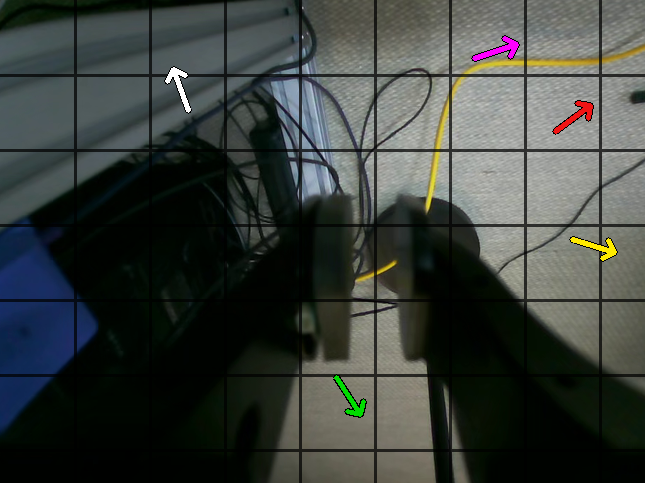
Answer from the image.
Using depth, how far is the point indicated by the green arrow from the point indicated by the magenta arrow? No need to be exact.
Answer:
949 mm
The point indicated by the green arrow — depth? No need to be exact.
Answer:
1064 mm
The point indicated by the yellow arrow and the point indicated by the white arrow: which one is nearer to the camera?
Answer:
The point indicated by the white arrow
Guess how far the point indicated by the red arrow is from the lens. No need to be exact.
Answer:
543 mm
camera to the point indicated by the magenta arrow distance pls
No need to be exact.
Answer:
516 mm
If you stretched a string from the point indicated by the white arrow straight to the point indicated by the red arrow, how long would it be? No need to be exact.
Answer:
585 mm
